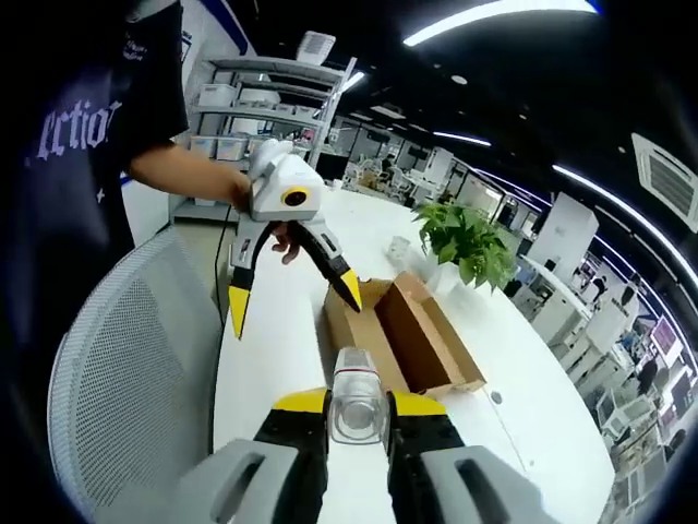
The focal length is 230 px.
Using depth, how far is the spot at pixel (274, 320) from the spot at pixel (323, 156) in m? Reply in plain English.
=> Around 2.52 m.
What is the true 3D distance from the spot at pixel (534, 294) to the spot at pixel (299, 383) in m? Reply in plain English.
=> My estimate is 4.63 m.
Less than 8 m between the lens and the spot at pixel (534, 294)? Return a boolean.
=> True
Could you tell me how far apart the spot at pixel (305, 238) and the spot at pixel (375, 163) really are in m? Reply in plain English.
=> About 6.40 m, straight-line.
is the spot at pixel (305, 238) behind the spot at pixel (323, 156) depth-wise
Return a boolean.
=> False
